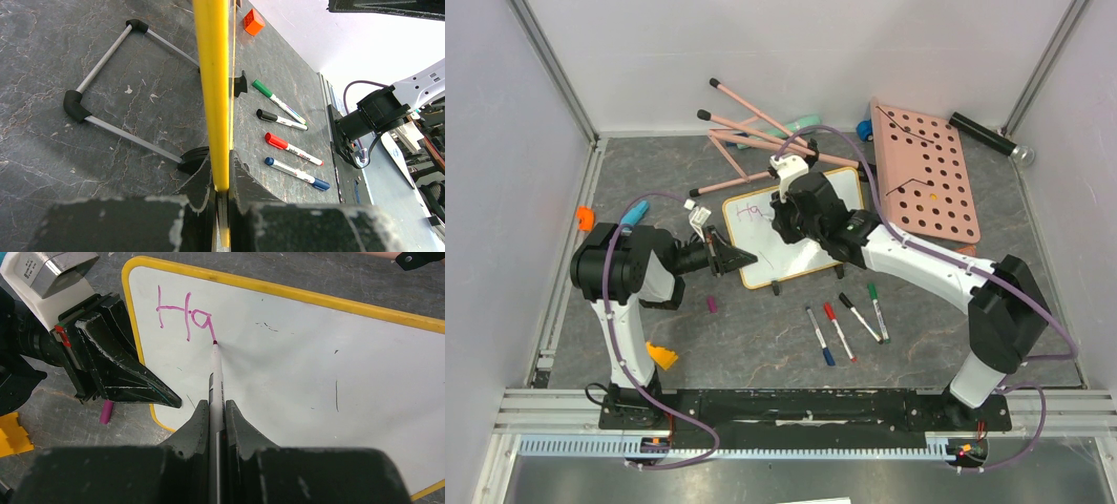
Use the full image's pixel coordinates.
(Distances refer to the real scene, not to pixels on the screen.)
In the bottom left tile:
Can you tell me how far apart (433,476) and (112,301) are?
1.078 feet

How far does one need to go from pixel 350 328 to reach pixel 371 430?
0.329ft

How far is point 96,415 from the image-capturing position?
1.101 ft

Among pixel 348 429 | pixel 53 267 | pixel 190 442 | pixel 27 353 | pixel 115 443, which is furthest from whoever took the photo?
pixel 115 443

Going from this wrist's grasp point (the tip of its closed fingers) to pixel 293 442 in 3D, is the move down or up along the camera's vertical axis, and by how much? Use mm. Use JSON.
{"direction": "down", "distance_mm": 48}

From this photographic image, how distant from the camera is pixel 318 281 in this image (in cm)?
31.9

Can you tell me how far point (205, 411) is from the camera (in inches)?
4.68

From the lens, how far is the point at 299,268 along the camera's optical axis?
32.5 cm

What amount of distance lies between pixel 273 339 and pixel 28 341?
22.8 cm

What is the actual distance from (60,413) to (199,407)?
32.0 cm

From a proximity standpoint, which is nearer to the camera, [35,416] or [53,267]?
[53,267]

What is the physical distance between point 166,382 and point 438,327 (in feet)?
0.692

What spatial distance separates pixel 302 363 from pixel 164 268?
0.118m

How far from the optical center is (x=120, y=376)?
0.236 m

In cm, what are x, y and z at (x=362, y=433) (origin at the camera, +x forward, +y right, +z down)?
(19.5, 12.3, 4.7)

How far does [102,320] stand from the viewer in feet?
0.642

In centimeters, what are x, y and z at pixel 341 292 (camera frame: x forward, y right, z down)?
(31.3, 16.7, -12.0)

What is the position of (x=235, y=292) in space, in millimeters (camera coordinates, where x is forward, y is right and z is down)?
(147, 9, -56)

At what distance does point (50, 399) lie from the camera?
1.142 feet

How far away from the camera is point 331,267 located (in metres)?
0.319

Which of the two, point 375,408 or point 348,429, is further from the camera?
point 348,429

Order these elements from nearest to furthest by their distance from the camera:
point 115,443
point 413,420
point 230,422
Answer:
point 230,422 < point 413,420 < point 115,443

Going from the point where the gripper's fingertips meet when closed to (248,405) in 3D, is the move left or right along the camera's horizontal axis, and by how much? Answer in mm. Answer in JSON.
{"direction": "right", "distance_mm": 27}

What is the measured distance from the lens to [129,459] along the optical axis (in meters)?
0.033

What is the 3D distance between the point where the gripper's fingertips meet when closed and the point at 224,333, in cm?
5.6

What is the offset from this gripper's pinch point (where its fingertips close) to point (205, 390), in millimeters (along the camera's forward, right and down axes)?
(75, -15, -6)

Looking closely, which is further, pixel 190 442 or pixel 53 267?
pixel 53 267
